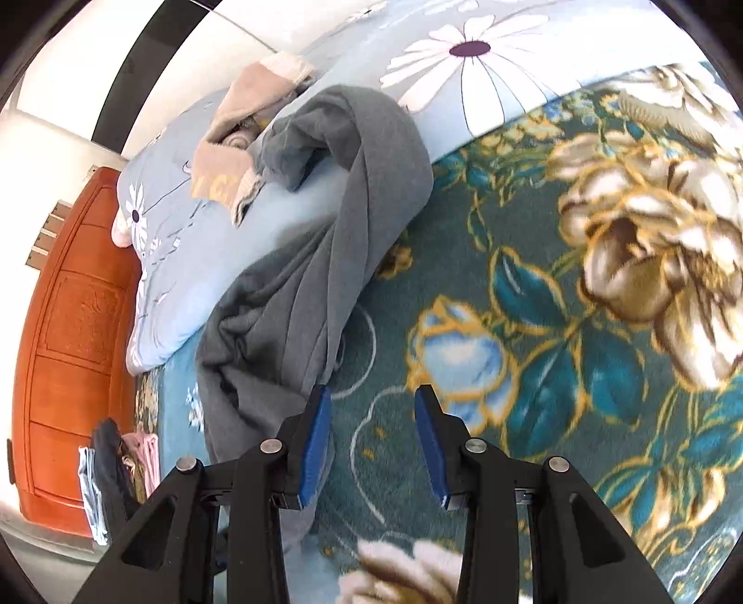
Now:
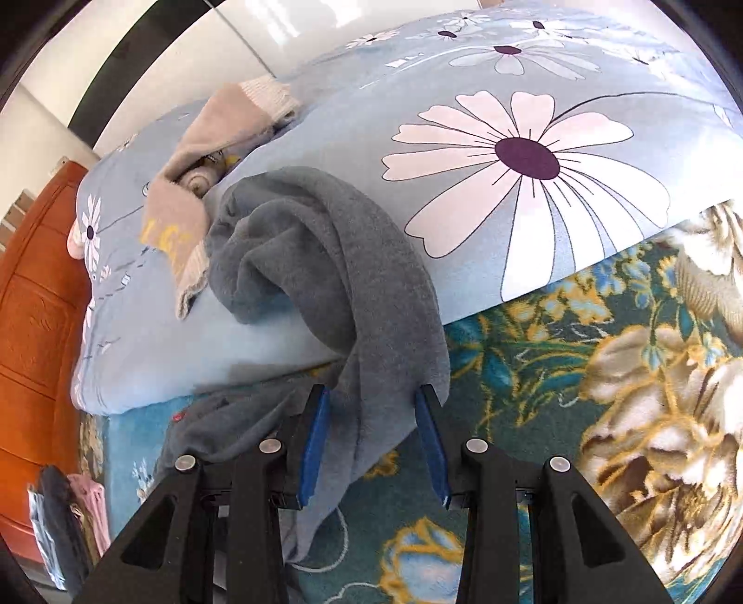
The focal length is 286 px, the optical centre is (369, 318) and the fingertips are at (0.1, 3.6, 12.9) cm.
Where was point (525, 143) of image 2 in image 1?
[468, 43]
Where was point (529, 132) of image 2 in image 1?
[472, 37]
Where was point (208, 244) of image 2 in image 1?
[256, 164]
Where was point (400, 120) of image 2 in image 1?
[392, 55]
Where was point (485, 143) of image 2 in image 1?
[444, 50]
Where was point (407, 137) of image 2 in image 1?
[396, 64]
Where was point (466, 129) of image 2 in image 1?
[433, 47]
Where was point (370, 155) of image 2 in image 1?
[372, 79]
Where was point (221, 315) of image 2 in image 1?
[272, 198]
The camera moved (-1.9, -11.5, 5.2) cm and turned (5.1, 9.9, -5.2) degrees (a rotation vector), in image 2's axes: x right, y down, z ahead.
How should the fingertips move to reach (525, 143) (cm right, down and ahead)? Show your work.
Match in image 1: (468, 43)
Lens distortion: too large to triangulate
Estimated depth ≈ 14.1 cm
Right of the camera ≈ 10.3 cm
Down from the camera ≈ -11.6 cm
Offset = (right, down, depth) − fingertips = (10.3, -11.6, 14.1) − (0.1, 3.6, 12.9) = (10.2, -15.2, 1.2) cm
Between the fingers? no
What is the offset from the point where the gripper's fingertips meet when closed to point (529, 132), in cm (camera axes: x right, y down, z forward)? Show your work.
Match in image 1: (472, 37)
Lens distortion: too large to triangulate
Estimated depth ≈ 14.3 cm
Right of the camera ≈ 11.1 cm
Down from the camera ≈ -12.9 cm
Offset = (right, down, depth) − fingertips = (11.1, -12.9, 14.3) − (0.1, 3.6, 12.9) = (11.0, -16.5, 1.4) cm
Between the fingers? no
